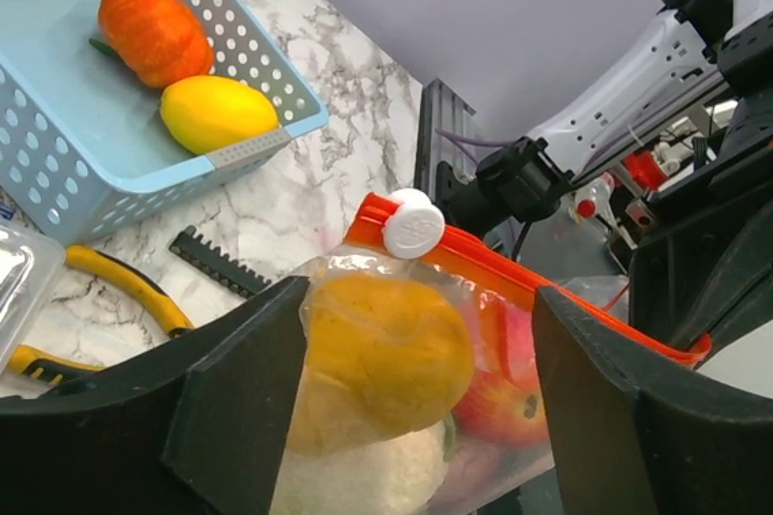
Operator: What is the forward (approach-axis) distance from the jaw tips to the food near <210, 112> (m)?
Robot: ~0.229 m
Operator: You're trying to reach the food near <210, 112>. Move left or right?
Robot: left
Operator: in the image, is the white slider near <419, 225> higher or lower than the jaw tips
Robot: higher
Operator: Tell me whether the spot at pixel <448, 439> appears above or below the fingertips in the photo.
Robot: below
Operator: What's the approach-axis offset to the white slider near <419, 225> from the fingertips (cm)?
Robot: ~2.5 cm
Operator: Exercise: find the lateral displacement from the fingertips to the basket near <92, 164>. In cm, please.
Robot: 16.2 cm left
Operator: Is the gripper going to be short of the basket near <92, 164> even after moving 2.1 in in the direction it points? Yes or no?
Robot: yes
